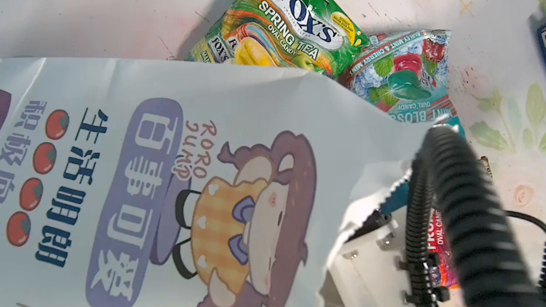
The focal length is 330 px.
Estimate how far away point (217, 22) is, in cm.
31.2
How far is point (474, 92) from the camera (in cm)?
40.3
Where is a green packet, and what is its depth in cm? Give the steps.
Location: (283, 25)
Edges: (233, 1), (339, 77)
Apparent size = sqrt((339 - 233)**2 + (77 - 1)**2) = 130 px
Actual size ~ 11.9 cm
Distance from the camera = focal length * actual size / apparent size = 330 * 11.9 / 130 = 30.2 cm
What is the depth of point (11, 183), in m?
0.16
